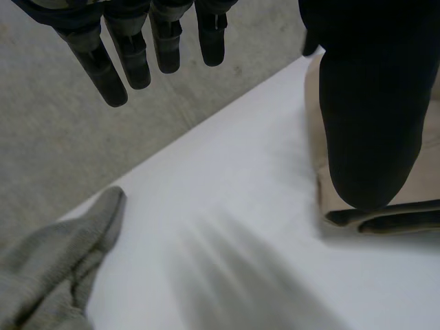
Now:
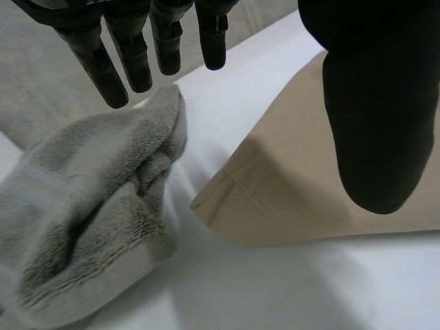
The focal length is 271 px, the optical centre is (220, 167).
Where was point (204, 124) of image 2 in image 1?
[133, 220]
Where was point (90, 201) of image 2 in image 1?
[33, 298]
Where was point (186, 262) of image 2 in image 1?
out of view
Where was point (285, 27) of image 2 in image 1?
[210, 128]
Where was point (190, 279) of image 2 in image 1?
out of view
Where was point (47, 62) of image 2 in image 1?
[18, 170]
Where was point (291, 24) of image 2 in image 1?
[214, 125]
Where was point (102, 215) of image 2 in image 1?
[40, 308]
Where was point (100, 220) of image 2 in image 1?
[38, 311]
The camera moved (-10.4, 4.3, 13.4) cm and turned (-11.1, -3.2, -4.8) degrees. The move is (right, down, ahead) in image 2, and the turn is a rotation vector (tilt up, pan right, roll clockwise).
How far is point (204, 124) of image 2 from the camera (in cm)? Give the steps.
In image 1: (133, 220)
Lens distortion: small
Without the rotation = (133, 220) rotated by (11.1, 3.2, 4.8) degrees = (149, 160)
Shift in x = 149 − 204 = -55 px
Pixels from centre = 149 − 220 = -71 px
Depth = (focal length × move right − pixels from centre × move ahead) ÷ shift = (271 × (-10.4) − (-71) × 13.4) ÷ (-55) = (-2818.4 − (-951.4)) ÷ (-55) = -1867 ÷ (-55) = 33.9 cm
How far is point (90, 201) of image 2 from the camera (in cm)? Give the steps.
In image 1: (33, 298)
Lens distortion: small
Without the rotation = (33, 298) rotated by (11.1, 3.2, 4.8) degrees = (58, 221)
Shift in x = 58 − 90 = -32 px
Pixels from centre = 58 − 220 = -162 px
Depth = (focal length × move right − pixels from centre × move ahead) ÷ shift = (271 × (-10.4) − (-162) × 13.4) ÷ (-32) = (-2818.4 − (-2170.8)) ÷ (-32) = -647.6 ÷ (-32) = 20.2 cm
